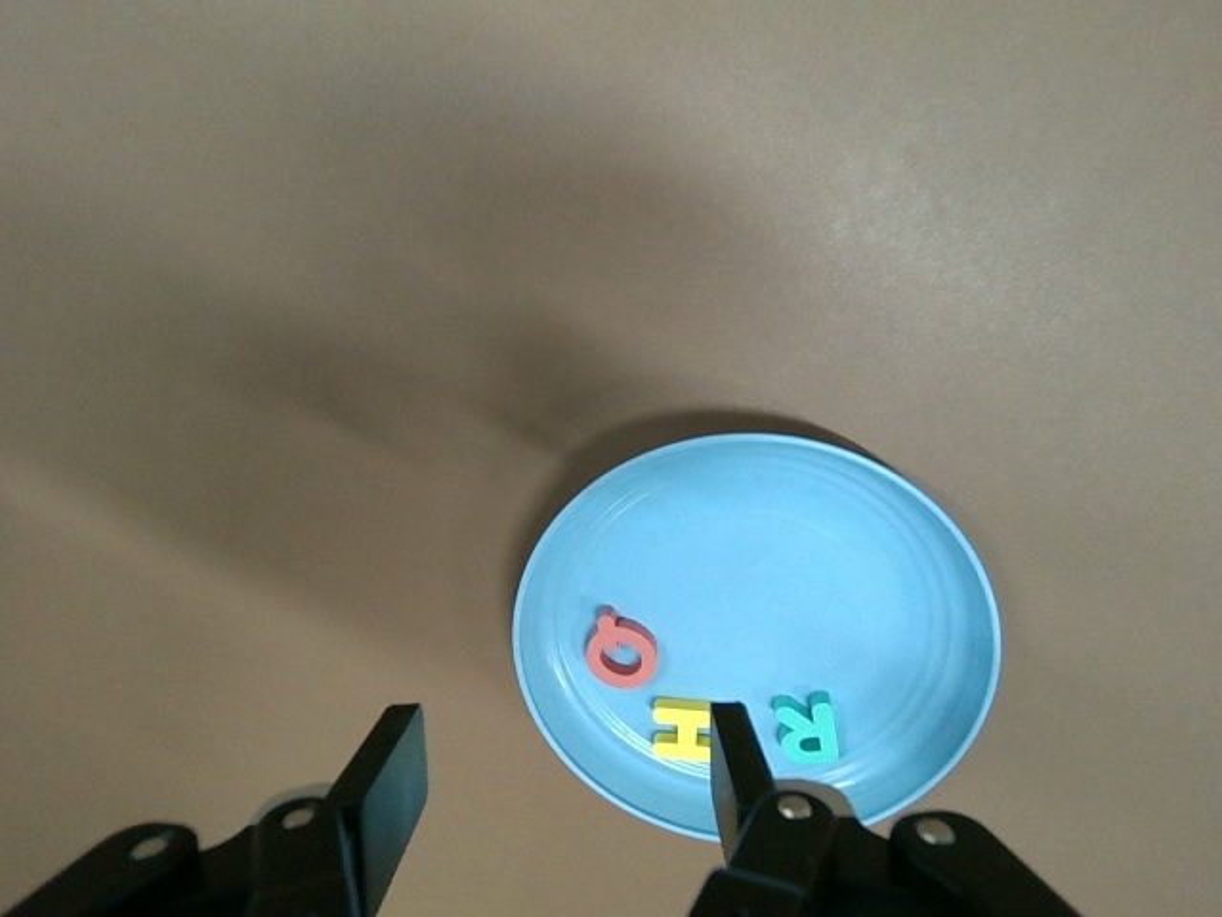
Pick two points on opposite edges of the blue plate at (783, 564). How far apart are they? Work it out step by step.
Physical size ≈ 19.4 cm
Edges: (516, 656), (995, 609)
Size in pixels = √((995 - 516)² + (656 - 609)²) = 481 px
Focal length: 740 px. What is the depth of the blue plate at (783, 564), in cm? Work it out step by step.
Depth = focal length · physical size / size in pixels = 740 · 19.4 / 481 = 29.8 cm
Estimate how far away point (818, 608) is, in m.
0.31
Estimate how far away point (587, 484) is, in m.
0.31
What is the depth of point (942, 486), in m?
0.29
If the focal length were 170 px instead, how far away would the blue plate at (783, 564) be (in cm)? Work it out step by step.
Depth = focal length · physical size / size in pixels = 170 · 19.4 / 481 = 6.9 cm
